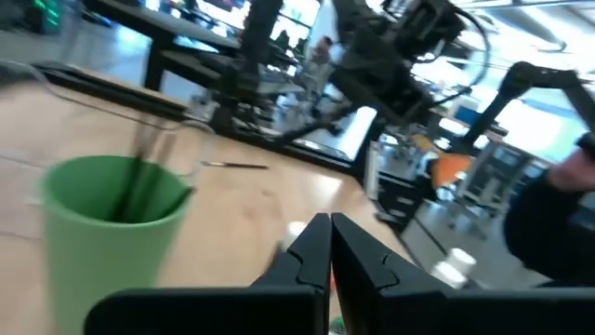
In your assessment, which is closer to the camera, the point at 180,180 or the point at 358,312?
the point at 358,312

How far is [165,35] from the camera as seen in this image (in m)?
1.017

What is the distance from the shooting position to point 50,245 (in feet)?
0.546

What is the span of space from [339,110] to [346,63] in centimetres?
7.7

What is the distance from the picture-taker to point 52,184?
18.5 cm

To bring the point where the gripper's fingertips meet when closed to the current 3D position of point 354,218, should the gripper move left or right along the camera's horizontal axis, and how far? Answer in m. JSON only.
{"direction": "right", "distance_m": 0.094}

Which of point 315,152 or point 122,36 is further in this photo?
point 122,36

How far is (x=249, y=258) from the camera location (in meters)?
0.366

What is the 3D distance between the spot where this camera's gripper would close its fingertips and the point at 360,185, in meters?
0.666

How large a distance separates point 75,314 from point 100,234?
7.6 cm

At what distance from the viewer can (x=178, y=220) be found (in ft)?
0.648

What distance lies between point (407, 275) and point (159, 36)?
1182 millimetres

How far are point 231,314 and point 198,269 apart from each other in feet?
1.031

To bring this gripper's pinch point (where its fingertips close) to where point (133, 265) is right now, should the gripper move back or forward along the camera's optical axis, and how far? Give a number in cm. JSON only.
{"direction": "forward", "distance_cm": 7.5}

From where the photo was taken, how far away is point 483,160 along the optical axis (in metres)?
3.312

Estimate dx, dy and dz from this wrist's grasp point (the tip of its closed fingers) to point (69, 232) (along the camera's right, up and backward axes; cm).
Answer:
(-13.3, -1.4, -4.9)

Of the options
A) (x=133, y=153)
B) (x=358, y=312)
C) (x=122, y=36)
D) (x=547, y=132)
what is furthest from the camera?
(x=122, y=36)

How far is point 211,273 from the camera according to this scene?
1.055 ft

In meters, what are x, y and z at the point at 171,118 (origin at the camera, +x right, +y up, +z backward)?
(-0.283, 0.114, -0.662)

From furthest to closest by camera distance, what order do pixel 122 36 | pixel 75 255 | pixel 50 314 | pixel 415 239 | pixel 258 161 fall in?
pixel 122 36 > pixel 415 239 > pixel 258 161 > pixel 50 314 > pixel 75 255

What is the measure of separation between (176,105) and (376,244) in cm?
72.8

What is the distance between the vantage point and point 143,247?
0.182 m

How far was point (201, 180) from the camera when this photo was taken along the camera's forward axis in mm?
489

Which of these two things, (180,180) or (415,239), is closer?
(180,180)

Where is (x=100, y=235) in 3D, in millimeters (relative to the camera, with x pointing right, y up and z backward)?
(-108, -35, -161)

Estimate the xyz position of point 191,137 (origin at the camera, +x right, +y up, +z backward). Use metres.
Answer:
(-0.224, 0.069, -0.625)
